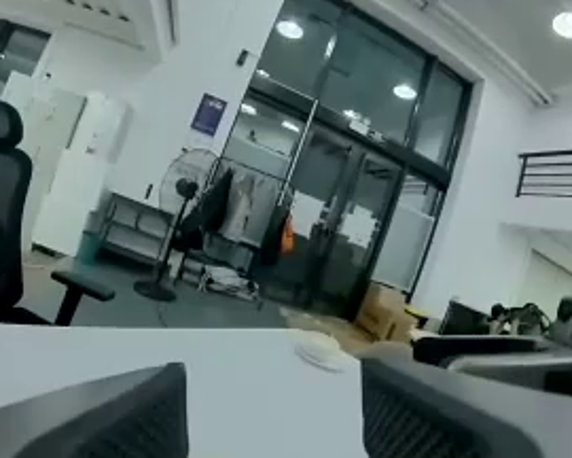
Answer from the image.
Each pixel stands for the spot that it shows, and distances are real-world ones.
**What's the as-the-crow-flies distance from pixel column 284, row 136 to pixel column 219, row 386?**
Going straight from pixel column 284, row 136 to pixel column 219, row 386 covers 359 cm.

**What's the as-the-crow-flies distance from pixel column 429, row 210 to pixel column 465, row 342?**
Going straight from pixel column 429, row 210 to pixel column 465, row 342 covers 497 cm.

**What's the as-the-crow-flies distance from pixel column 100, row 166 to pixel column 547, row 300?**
Going straight from pixel column 100, row 166 to pixel column 547, row 300 covers 773 cm.

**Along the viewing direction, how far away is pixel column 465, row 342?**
Pixel column 465, row 342 lies at roughly 21 cm from the camera.

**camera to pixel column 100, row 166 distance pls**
The camera is separated from pixel column 100, row 166 by 270 cm.

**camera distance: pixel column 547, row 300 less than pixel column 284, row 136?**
No.

